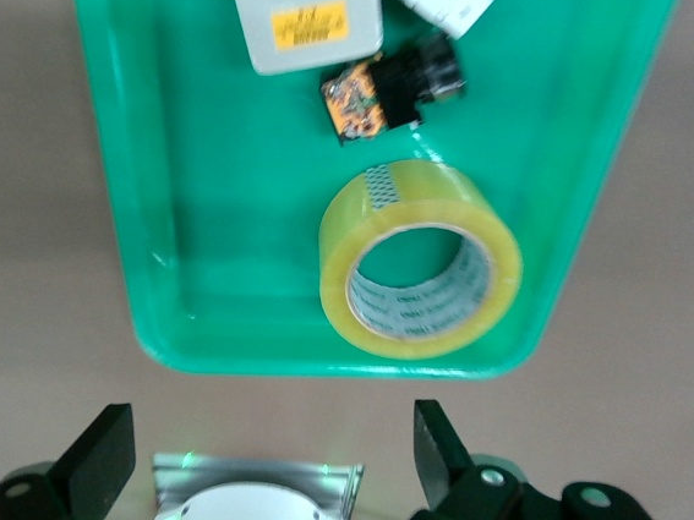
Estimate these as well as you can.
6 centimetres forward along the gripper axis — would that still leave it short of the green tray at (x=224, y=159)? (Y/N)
Y
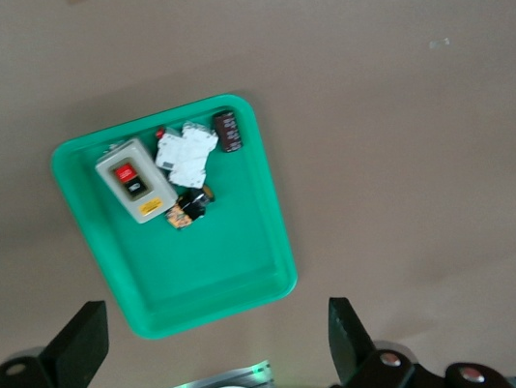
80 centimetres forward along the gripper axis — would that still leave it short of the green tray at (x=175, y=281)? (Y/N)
N
